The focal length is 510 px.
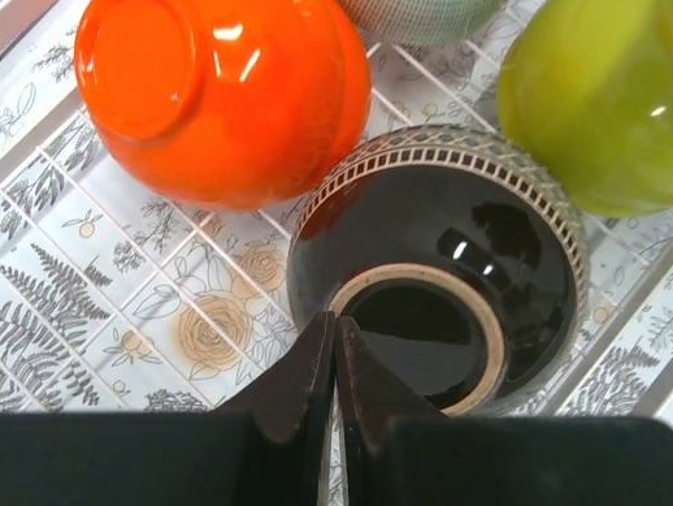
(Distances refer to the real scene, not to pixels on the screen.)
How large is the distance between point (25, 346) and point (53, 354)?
0.053 ft

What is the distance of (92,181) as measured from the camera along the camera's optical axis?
28.5 centimetres

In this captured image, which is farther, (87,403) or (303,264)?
(87,403)

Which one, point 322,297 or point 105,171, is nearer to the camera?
point 322,297

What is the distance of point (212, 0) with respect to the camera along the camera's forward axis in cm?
17.4

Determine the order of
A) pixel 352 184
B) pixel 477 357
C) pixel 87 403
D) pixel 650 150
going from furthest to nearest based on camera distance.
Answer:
pixel 87 403, pixel 650 150, pixel 352 184, pixel 477 357

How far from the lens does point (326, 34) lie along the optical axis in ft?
0.659

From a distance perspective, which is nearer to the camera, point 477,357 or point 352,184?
point 477,357

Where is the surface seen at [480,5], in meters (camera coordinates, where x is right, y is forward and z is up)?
(0.064, 0.226, 0.109)

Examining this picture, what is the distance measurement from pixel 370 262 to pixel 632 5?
13.5cm

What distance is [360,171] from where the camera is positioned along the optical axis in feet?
0.543

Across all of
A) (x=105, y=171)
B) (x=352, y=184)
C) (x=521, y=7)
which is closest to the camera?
(x=352, y=184)

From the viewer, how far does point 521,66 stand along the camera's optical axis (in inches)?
8.75

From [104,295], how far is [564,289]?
229mm

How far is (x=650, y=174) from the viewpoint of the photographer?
0.198m

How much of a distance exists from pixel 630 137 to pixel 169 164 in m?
0.173

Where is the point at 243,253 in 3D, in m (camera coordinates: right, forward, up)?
(-0.051, 0.279, 0.000)

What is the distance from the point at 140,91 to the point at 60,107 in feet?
0.503

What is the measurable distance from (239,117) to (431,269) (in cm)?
9.0

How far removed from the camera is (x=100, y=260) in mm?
277

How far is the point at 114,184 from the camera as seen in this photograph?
28.5 cm

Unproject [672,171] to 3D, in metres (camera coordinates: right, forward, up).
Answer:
(0.130, 0.196, 0.032)

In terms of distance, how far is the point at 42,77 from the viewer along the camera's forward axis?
11.65 inches
